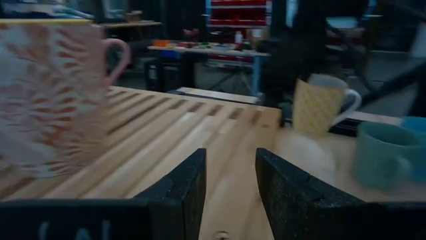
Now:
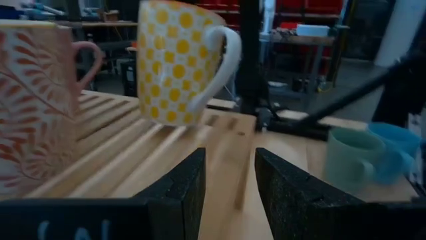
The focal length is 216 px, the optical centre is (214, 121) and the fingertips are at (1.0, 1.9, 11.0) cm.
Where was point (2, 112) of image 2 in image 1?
[46, 101]
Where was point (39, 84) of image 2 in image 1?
[77, 76]
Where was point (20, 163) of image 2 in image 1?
[60, 149]
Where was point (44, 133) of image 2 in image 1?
[80, 122]
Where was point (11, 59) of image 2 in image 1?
[53, 52]
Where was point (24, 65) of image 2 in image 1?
[64, 58]
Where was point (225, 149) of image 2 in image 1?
[249, 142]
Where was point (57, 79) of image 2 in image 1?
[92, 72]
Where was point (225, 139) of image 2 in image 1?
[249, 131]
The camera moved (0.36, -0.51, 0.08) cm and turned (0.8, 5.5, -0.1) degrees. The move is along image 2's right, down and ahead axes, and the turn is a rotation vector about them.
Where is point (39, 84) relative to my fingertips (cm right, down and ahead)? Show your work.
Same point in image 1: (77, 76)
Lens distortion: small
With the camera's turn undone = (77, 76) rotated by (-0.8, -5.5, 0.1) degrees = (46, 76)
Disparity in y = 76 - 84 = -8 px, too small to triangulate
Estimated depth ~ 12.9 cm
Right of the camera ~ -10.6 cm
Down from the camera ~ -2.3 cm
Offset = (right, down, depth) - fingertips = (-10.6, -2.3, 12.9) - (1.0, 1.9, 11.0) = (-11.6, -4.2, 1.9) cm
Would closing now pinch that exact spot? no
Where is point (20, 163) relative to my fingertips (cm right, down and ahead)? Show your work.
Same point in image 1: (60, 149)
Lens distortion: small
With the camera's turn undone = (60, 149) rotated by (-0.8, -5.5, 0.1) degrees = (26, 154)
Disparity in y = 154 - 163 = -9 px, too small to triangulate
Estimated depth ~ 13.7 cm
Right of the camera ~ -12.5 cm
Down from the camera ~ 2.7 cm
Offset = (right, down, depth) - fingertips = (-12.5, 2.7, 13.7) - (1.0, 1.9, 11.0) = (-13.5, 0.8, 2.7) cm
Would closing now pinch that exact spot? no
